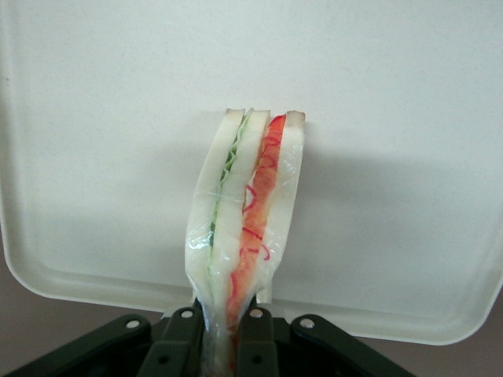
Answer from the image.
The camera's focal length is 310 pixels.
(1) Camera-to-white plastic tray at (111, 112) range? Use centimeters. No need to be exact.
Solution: 20 cm or so.
